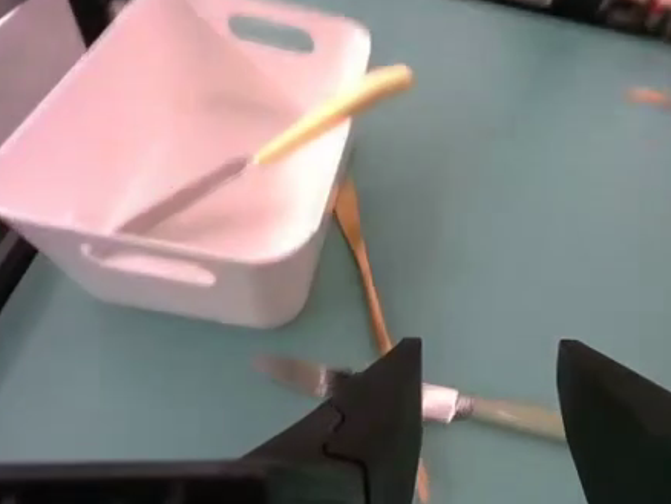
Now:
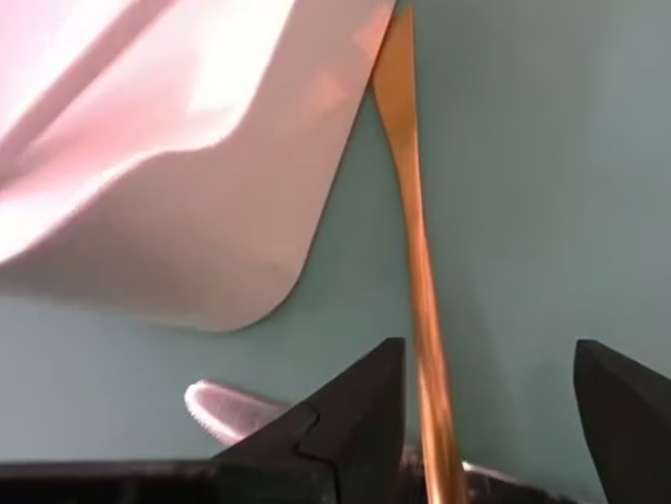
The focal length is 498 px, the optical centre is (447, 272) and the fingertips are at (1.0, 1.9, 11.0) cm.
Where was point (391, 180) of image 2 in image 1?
[348, 256]
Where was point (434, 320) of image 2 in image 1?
[384, 328]
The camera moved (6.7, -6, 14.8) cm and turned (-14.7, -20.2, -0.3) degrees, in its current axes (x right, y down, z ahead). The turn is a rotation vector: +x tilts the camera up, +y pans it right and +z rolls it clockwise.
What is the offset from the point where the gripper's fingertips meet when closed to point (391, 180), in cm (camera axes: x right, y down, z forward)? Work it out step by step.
Match in image 1: (348, 256)
Lens distortion: small
With the camera's turn undone = (348, 256) rotated by (14.7, 20.2, 0.3) degrees = (527, 123)
Disparity in x = 527 − 391 = 136 px
Pixels from centre = 527 − 447 = 80 px
Depth = (focal length × move right − pixels from centre × move ahead) / disparity = (498 × 6.7 − 80 × 14.8) / 136 = (3336.6 − 1184) / 136 = 2152.6 / 136 = 15.8 cm
Right of the camera = (x − centre x) × depth / focal length = (391 − 447) × 15.8 / 498 = -1.8 cm
Down from the camera = (y − centre y) × depth / focal length = (180 − 272) × 15.8 / 498 = -2.9 cm
From the fingertips = (right, down, depth) − fingertips = (-1.8, -2.9, 15.8) − (1.0, 1.9, 11.0) = (-2.8, -4.8, 4.8) cm
Between the fingers? no
